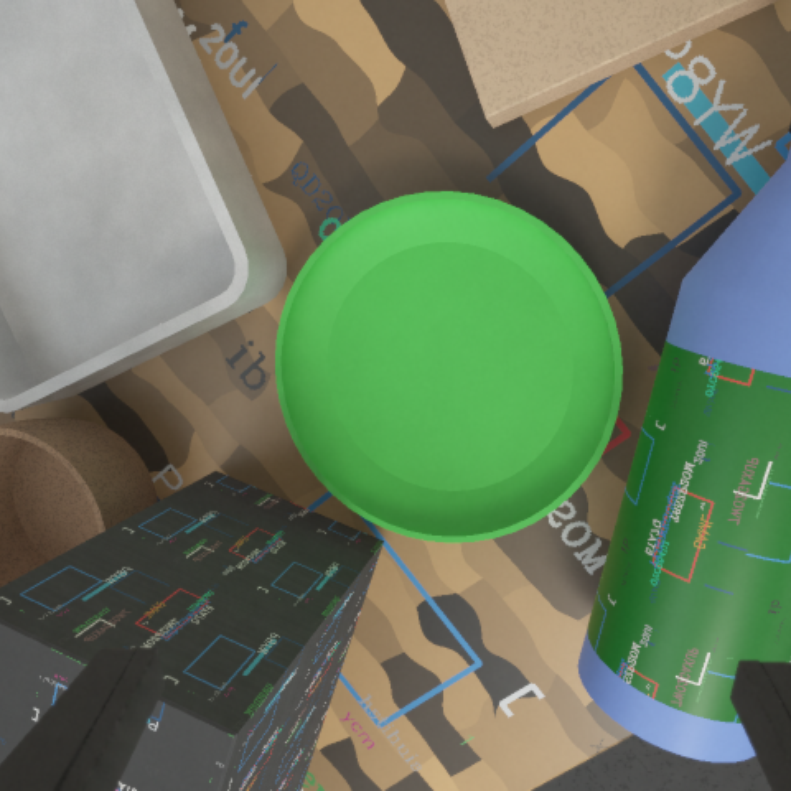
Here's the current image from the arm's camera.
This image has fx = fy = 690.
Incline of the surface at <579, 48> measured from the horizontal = 0 deg
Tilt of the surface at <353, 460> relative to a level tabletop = 23 deg
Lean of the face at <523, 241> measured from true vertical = 61 deg
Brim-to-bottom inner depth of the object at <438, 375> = 0.012 m
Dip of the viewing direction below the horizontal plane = 71 deg
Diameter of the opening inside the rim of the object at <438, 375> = 0.133 m
